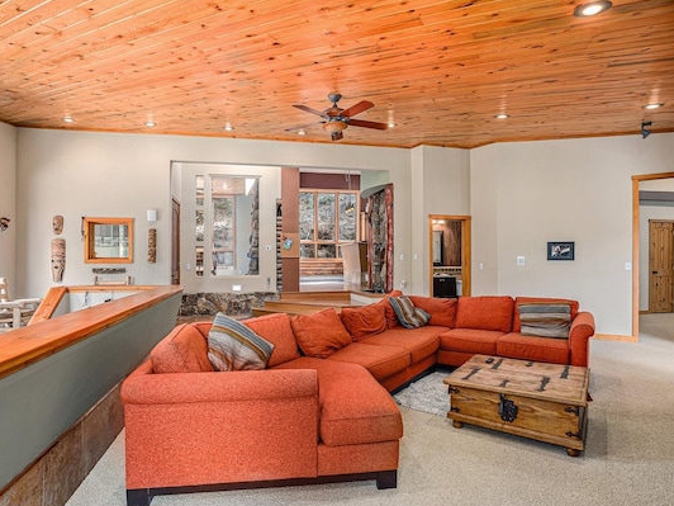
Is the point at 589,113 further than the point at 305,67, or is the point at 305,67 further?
the point at 589,113

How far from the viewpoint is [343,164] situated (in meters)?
7.20

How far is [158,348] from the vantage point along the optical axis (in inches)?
91.7

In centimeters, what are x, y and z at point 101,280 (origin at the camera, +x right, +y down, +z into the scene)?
(-365, 43, 626)

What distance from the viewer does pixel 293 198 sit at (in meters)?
9.18

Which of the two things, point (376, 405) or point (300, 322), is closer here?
point (376, 405)

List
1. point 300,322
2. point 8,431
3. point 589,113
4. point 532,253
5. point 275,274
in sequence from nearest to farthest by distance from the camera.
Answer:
point 8,431 → point 300,322 → point 589,113 → point 532,253 → point 275,274

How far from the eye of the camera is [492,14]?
3228 mm

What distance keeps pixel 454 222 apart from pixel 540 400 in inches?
239

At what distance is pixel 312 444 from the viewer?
2.22 m

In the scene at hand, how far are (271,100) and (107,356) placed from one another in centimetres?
367

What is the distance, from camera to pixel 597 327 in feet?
21.7

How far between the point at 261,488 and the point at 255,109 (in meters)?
4.54

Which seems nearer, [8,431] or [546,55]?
[8,431]

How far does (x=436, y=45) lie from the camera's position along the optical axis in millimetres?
3682

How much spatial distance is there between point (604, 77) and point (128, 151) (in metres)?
6.36

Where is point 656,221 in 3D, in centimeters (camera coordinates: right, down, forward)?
(705, -70, 945)

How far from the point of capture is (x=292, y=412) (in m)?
2.19

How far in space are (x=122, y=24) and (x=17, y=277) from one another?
15.3 ft

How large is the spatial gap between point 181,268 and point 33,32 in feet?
15.6

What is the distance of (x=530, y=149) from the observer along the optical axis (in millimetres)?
6896

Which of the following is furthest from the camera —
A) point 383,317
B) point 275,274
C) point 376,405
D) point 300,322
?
point 275,274

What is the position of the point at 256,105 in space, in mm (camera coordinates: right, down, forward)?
(-1038, -1881, 5280)
